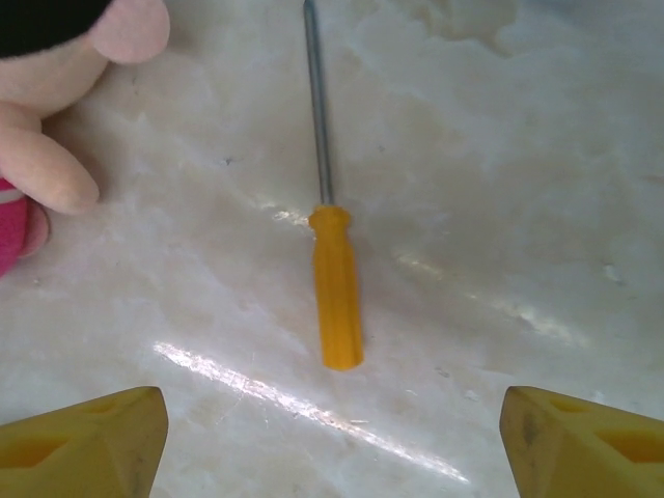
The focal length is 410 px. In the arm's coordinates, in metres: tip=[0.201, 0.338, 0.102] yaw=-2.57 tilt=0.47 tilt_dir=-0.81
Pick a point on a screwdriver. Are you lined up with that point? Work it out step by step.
Screwdriver: at (337, 285)
Where the gripper would land: (350, 339)
Offset right in the picture ~ -0.005 m
Offset up in the picture ~ 0.022 m
Picture right, in the arm's axes = (cos(yaw), sin(yaw)) = (cos(-2.57), sin(-2.57)) = (-0.841, -0.541)
Picture up, in the arm's axes = (-sin(yaw), cos(yaw)) = (0.541, -0.841)
Move = offset right * picture right + offset up * picture up = -0.005 * (-0.841, -0.541) + 0.022 * (0.541, -0.841) = (0.016, -0.016) m
New position = tip + move = (0.201, 0.338) + (0.016, -0.016) = (0.217, 0.322) m
Distance to move = sqrt(0.016**2 + (-0.016)**2) = 0.023 m
Lined up (within 0.02 m)? 0.023 >= 0.02, so no
